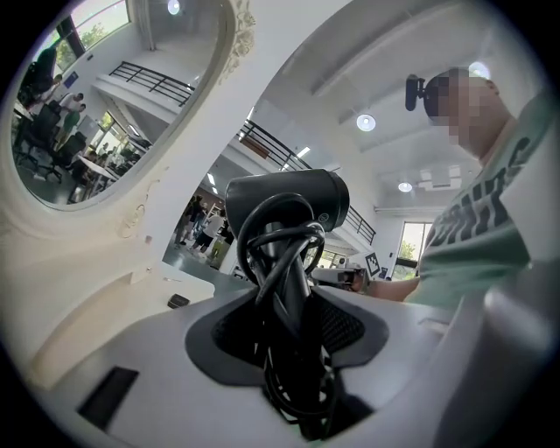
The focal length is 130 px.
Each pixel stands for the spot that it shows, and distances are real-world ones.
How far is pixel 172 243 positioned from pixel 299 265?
4.453 m

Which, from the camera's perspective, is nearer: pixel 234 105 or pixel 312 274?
pixel 312 274

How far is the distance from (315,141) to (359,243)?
4228 mm

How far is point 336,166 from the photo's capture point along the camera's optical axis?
4646mm

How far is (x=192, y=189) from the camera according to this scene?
0.929 metres

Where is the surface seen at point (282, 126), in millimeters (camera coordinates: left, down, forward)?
(6, -3451, 4084)

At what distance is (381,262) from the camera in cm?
476.8

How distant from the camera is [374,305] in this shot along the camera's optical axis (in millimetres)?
61

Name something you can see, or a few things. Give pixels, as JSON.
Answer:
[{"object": "black cord", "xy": [281, 262]}]

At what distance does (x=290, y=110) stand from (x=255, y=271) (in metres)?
5.264

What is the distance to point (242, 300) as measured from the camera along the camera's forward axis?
3.34 inches

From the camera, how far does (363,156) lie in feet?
14.812

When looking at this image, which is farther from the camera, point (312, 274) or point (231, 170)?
point (231, 170)

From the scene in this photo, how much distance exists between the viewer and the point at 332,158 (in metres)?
4.535

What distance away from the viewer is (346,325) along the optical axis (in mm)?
63

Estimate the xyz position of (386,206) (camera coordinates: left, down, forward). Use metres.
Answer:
(-4.931, -0.828, 5.318)

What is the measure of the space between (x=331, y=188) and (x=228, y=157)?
331.3 cm

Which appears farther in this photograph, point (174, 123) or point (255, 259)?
point (174, 123)
